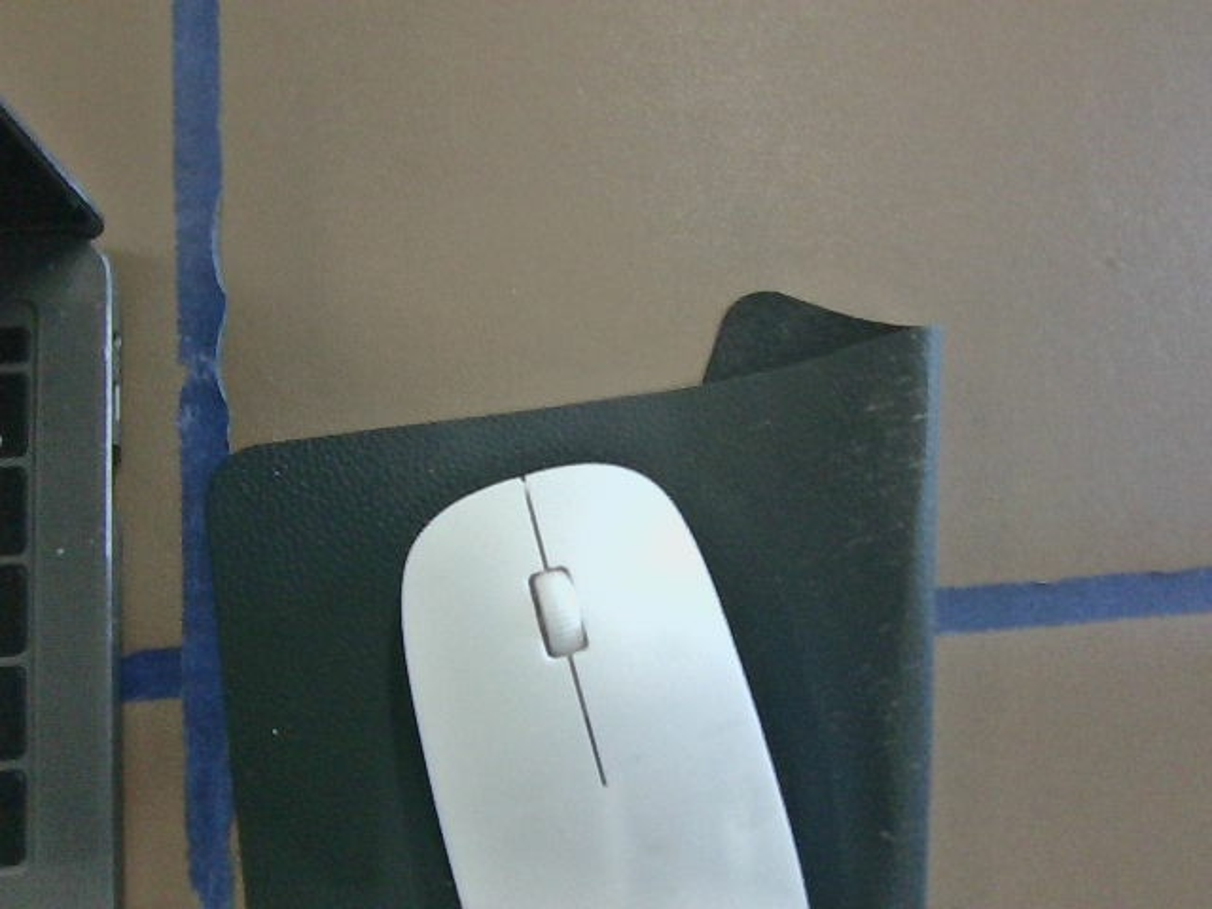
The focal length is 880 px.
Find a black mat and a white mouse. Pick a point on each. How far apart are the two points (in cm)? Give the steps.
Black mat: at (834, 570), depth ≈ 18.2 cm
White mouse: at (589, 720), depth ≈ 15.6 cm
Offset across the image ≈ 5.5 cm
Depth offset = 18.2 - 15.6 = 2.6 cm
Total distance = √(offset across the image² + depth offset²) = √(5.5² + 2.6²) = 6.1 cm
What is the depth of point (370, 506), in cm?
17.7
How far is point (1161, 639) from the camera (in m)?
0.188
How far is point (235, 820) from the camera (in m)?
0.167
